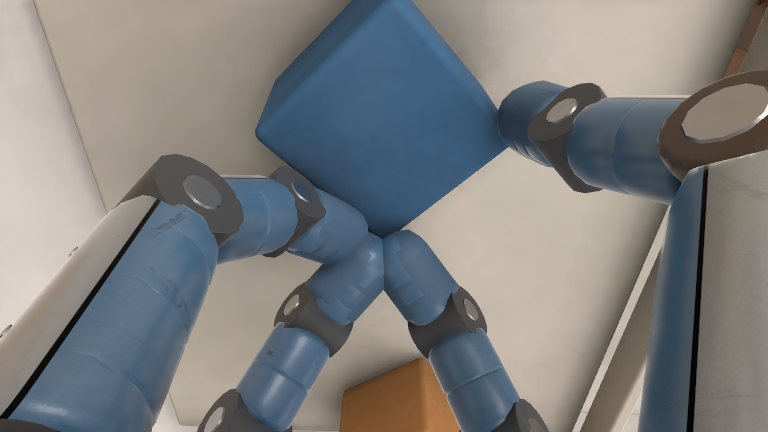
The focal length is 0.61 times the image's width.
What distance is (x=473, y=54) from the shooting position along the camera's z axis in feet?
0.61

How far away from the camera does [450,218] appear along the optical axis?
22.7 centimetres

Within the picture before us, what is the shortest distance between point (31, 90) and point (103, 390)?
208 mm

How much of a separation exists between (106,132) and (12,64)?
47 mm

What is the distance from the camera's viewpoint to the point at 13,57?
0.656 ft

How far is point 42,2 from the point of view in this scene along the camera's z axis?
177mm

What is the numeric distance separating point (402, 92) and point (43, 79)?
168mm

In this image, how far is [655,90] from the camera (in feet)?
0.63

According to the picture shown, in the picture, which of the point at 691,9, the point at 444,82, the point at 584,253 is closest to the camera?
the point at 444,82

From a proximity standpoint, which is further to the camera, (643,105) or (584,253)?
(584,253)

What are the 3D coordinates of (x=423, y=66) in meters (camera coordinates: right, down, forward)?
(0.011, -0.042, 0.135)

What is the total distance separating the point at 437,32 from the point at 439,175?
5.5 centimetres

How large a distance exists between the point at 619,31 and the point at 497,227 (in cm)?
9.7

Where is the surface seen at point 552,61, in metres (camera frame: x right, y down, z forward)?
(0.066, -0.061, 0.186)

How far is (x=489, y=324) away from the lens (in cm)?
26.6

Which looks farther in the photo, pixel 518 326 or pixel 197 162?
pixel 518 326

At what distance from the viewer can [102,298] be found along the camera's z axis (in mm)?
66

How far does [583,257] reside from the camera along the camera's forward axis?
23.9 cm

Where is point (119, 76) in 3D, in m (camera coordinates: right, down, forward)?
(-0.107, -0.057, 0.192)

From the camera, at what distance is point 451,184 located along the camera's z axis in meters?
0.16

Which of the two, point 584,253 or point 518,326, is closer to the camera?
point 584,253

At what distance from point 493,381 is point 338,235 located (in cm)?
6.5

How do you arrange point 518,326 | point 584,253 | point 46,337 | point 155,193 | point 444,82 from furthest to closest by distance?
point 518,326, point 584,253, point 444,82, point 155,193, point 46,337
